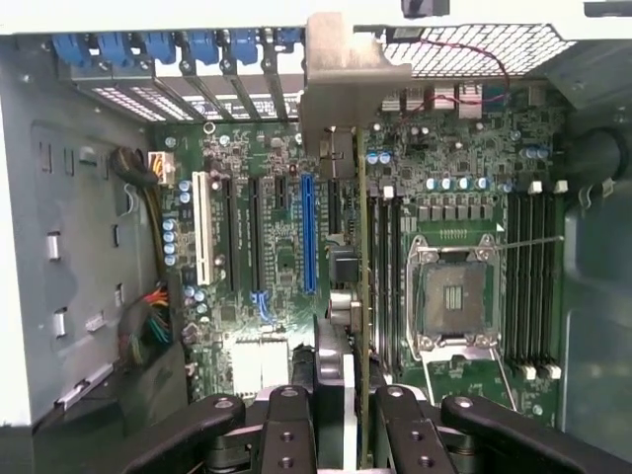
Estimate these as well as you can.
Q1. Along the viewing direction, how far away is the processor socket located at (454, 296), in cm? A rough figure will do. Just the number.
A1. 31

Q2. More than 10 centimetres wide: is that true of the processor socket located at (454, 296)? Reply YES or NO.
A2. NO

